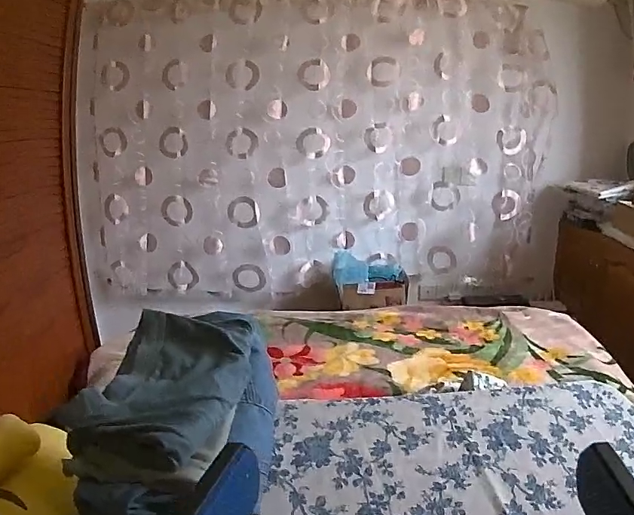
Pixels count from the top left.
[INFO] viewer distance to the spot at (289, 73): 2080 mm.
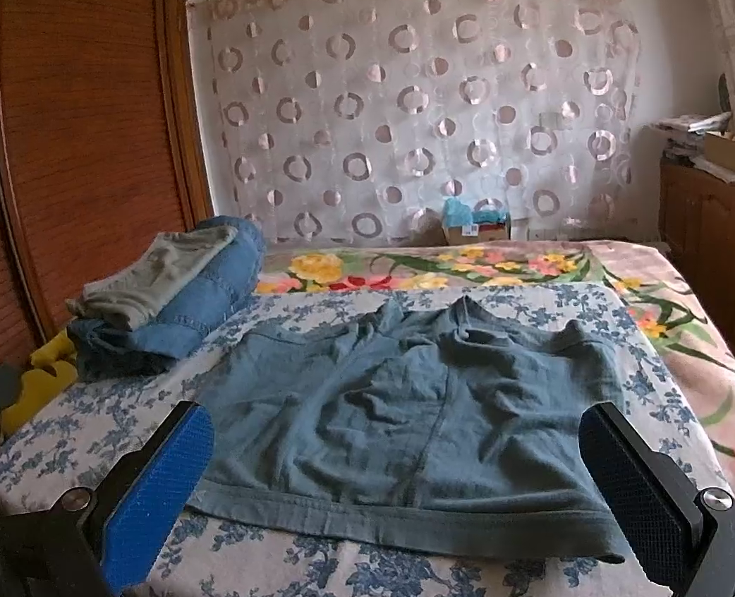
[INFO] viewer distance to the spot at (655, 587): 128 mm.
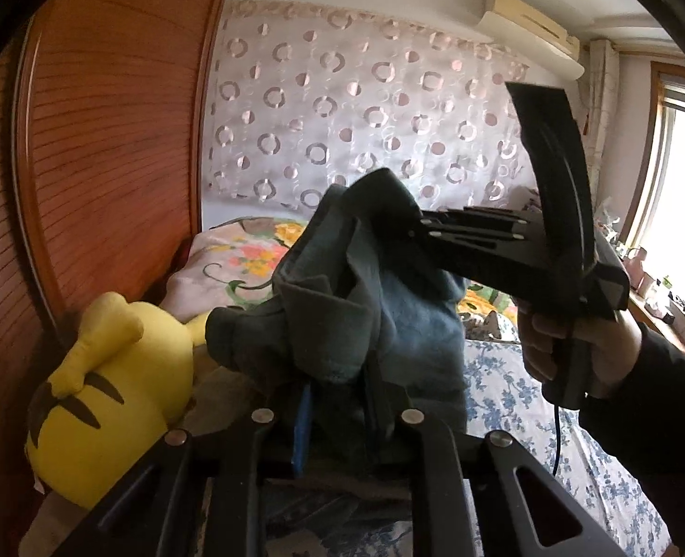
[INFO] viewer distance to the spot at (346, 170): 1854 mm.
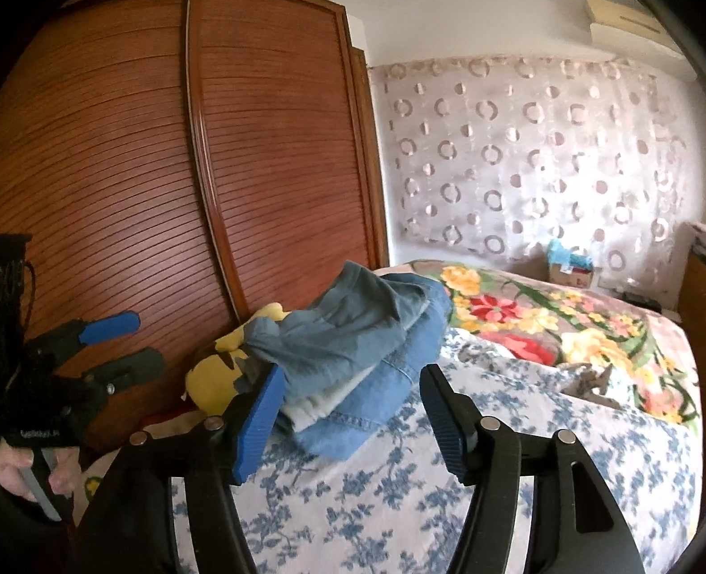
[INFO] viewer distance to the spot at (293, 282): 1066 mm.
